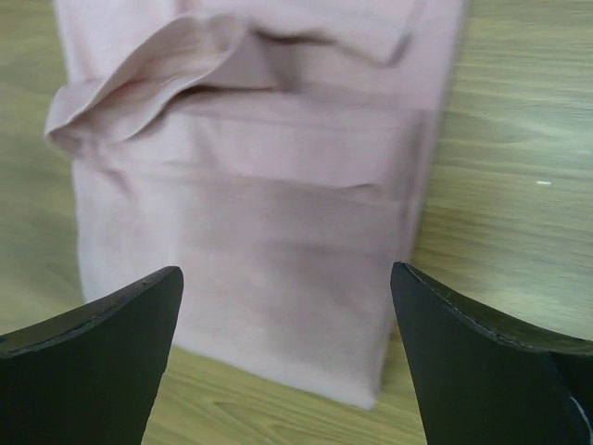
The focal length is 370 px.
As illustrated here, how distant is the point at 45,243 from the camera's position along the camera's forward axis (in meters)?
0.30

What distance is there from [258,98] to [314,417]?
197mm

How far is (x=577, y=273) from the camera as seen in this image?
0.514ft

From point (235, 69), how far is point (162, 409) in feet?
0.87

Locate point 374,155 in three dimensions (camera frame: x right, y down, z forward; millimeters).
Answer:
(37, -34, 179)

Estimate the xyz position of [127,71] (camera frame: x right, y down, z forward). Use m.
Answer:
(-0.096, -0.086, 0.204)

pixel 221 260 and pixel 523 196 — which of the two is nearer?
pixel 523 196

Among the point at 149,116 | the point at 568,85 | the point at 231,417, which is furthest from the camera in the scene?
the point at 231,417

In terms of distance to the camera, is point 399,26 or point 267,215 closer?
point 399,26

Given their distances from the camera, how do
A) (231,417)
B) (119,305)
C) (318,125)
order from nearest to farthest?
(119,305) → (318,125) → (231,417)

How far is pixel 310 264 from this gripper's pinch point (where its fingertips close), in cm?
5.4

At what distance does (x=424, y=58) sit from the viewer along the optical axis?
0.16m

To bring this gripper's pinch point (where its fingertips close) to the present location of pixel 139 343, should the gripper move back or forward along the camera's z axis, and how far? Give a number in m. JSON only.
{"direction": "back", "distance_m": 0.040}

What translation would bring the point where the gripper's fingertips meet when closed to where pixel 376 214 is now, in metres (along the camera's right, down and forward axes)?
(0.045, -0.025, 0.036)

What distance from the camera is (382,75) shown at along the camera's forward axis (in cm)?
16.9

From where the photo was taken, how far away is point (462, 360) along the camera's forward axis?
0.280 ft

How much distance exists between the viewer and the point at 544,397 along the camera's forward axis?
5.7cm

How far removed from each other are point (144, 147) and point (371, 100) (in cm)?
13.9

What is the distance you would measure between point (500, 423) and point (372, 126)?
0.447ft

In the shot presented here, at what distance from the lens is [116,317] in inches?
3.75

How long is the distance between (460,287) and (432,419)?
0.09 metres

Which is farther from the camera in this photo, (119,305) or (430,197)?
(430,197)

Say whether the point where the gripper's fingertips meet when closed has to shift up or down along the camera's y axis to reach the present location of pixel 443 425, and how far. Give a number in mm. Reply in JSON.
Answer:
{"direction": "down", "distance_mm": 35}

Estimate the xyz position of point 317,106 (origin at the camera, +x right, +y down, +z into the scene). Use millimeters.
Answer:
(10, -60, 184)

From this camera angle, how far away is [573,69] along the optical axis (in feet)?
0.46

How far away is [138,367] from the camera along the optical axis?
10.8cm

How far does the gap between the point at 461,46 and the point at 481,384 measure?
13.7cm
